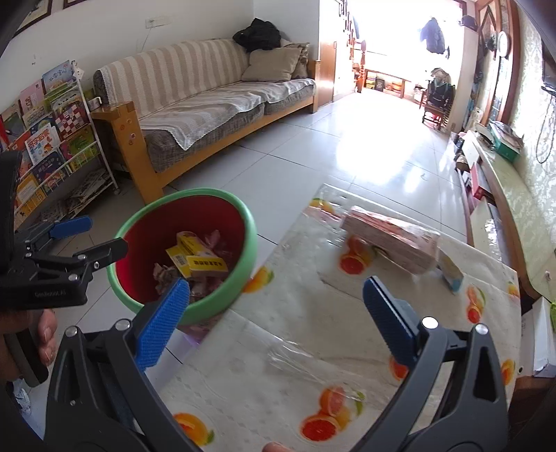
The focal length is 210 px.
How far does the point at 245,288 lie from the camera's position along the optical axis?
10.58 inches

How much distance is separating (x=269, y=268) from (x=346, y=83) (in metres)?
3.330

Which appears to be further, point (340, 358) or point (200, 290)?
point (200, 290)

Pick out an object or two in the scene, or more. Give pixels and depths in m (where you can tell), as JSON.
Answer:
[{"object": "bin", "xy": [243, 243]}, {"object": "pink wrapped packet", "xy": [393, 247], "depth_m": 0.261}, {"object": "fruit-print table", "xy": [313, 313], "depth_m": 0.244}]

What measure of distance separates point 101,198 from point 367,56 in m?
4.726

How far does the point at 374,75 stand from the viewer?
11.064 ft

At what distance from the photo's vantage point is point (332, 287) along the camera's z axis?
27.0 centimetres

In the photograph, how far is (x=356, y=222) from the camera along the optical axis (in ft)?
0.942

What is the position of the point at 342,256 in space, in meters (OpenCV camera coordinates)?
(0.097, 0.057, 0.305)

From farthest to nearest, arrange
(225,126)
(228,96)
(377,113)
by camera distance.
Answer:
(377,113), (228,96), (225,126)

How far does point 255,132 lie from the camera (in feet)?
5.417

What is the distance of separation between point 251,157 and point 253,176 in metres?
0.220

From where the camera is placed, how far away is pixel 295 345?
216mm

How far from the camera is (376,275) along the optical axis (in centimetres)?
27.8

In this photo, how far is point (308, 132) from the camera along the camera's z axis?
5.439ft

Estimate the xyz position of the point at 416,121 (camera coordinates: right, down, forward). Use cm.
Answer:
(187.7, -129.4, 221.0)

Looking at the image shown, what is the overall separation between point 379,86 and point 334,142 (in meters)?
3.381

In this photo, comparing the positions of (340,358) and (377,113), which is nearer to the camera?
(340,358)
